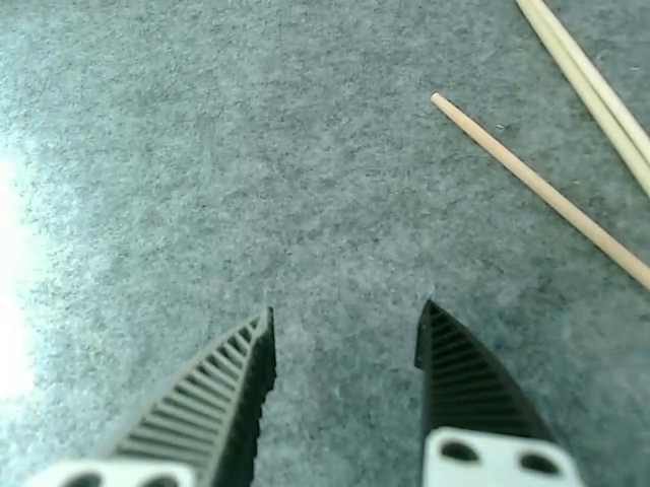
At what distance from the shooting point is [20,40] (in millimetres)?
252

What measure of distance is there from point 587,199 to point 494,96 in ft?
0.185

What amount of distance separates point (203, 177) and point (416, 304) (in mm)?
103

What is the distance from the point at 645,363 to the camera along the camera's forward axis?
140mm

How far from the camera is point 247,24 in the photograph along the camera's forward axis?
22.9 centimetres

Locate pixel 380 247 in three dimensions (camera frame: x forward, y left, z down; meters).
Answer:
(0.169, -0.021, 0.001)

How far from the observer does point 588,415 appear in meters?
0.137

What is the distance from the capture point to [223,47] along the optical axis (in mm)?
225

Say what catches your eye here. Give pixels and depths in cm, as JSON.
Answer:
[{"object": "single chopstick", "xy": [539, 189], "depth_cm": 16.6}]

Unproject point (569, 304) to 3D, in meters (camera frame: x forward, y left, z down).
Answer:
(0.151, -0.081, 0.020)

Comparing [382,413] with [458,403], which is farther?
[382,413]

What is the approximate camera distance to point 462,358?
0.342ft

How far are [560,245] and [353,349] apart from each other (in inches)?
3.16

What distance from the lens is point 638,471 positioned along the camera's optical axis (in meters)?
0.129

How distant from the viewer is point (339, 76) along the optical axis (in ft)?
0.677

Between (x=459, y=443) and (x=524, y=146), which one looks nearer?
(x=459, y=443)

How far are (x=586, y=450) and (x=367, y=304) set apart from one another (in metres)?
0.078

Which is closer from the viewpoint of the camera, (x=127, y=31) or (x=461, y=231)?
(x=461, y=231)
